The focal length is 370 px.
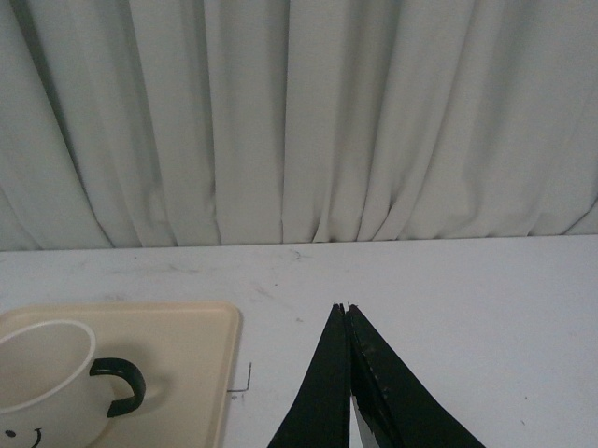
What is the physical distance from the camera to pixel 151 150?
501mm

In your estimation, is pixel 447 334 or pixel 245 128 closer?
pixel 447 334

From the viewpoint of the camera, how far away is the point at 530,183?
55.3cm

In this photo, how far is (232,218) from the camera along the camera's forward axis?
567 millimetres

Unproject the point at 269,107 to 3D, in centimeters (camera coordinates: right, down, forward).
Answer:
(-3.8, -15.2, 46.8)

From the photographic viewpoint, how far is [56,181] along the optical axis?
51.1 centimetres

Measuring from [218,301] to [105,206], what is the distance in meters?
0.23

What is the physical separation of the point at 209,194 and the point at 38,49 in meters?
0.27

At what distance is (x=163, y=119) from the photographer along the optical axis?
18.14 inches

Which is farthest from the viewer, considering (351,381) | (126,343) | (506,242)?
(506,242)

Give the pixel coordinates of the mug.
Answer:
(41, 373)

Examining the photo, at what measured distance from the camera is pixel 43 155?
487 mm

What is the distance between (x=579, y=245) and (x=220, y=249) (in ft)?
1.92

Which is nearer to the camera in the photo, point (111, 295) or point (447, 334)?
point (447, 334)

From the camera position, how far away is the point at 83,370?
0.960 feet

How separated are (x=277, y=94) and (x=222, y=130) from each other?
82 mm

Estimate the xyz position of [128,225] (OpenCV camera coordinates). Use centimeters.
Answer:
(-26.4, -0.5, 57.3)

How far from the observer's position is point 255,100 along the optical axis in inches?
18.15
